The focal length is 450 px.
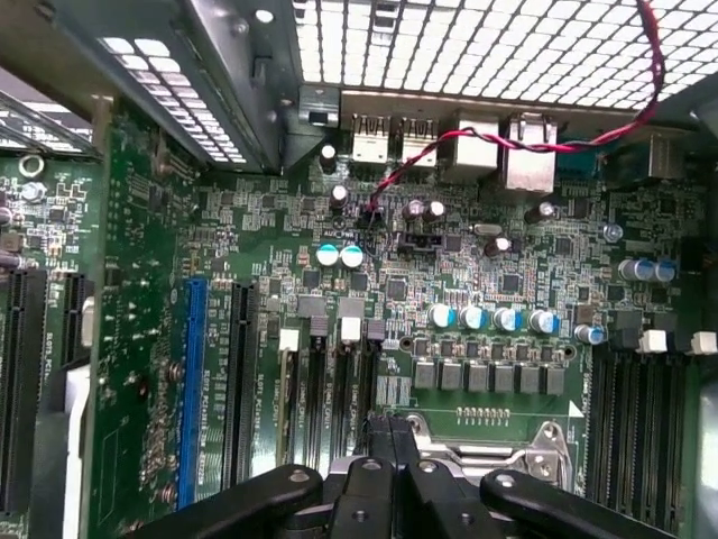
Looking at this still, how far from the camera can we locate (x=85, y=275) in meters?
0.161

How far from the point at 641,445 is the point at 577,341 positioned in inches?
1.91

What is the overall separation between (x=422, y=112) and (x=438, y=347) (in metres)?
0.087

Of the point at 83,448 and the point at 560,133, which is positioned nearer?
the point at 83,448

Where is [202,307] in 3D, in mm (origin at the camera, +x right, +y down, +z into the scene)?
(-58, 11, 167)

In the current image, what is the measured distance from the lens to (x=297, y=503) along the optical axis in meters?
0.094

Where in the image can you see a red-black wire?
(451, 136)

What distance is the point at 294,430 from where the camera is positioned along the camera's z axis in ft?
0.554

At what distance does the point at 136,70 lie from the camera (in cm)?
9.0

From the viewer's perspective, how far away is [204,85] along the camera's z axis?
3.76 inches

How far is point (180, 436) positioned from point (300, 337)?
5.5cm

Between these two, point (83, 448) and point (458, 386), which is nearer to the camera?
point (83, 448)

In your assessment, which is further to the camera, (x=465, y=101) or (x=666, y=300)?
(x=666, y=300)

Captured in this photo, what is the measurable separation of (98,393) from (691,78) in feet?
0.563

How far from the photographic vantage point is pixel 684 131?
0.152 metres

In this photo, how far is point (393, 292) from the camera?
0.174 metres

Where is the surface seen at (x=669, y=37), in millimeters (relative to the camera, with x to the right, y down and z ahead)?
(72, -56, 102)

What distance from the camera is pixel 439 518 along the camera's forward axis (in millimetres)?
86
